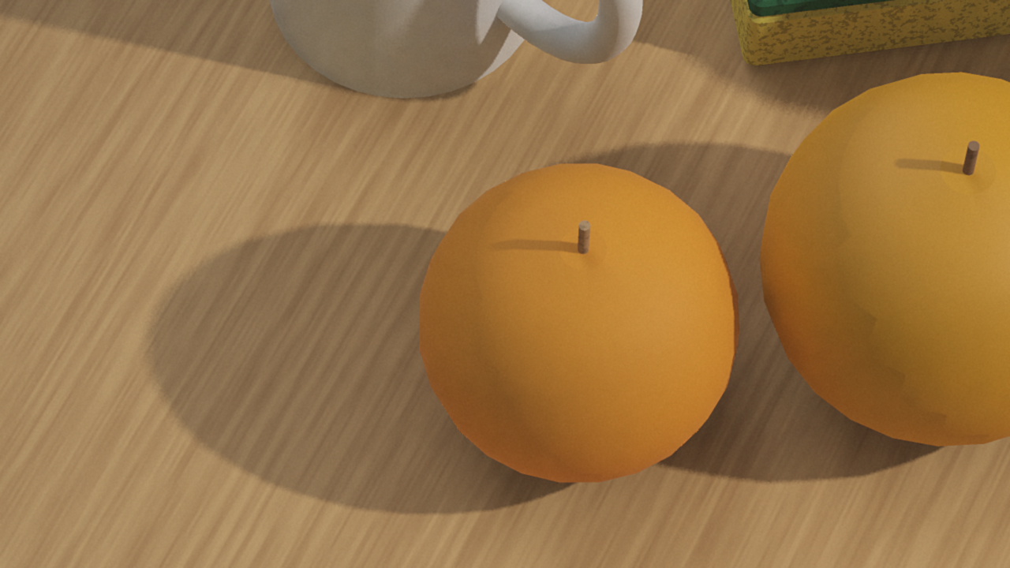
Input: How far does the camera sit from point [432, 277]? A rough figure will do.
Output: 850 millimeters
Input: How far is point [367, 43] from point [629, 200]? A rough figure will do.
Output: 98 millimeters
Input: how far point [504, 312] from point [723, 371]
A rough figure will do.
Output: 53 millimeters
